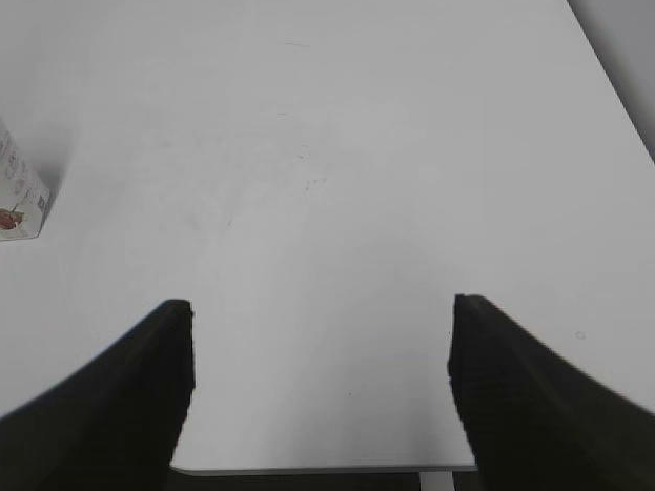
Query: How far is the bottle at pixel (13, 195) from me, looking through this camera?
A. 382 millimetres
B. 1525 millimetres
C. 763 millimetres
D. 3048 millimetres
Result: A.
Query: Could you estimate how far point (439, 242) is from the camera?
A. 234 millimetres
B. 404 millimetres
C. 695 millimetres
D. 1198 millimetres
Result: B.
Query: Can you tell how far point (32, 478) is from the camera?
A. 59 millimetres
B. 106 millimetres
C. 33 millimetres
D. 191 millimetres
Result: A.
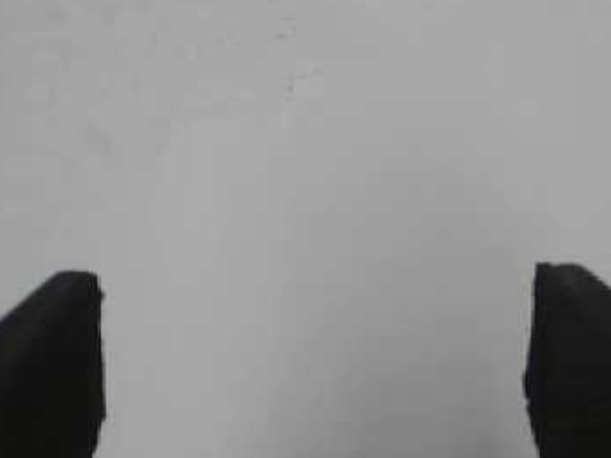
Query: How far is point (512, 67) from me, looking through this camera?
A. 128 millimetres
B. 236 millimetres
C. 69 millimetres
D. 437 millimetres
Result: D.
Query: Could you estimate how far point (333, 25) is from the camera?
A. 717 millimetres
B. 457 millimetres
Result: B.
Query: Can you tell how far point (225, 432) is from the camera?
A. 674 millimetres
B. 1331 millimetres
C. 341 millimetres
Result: C.
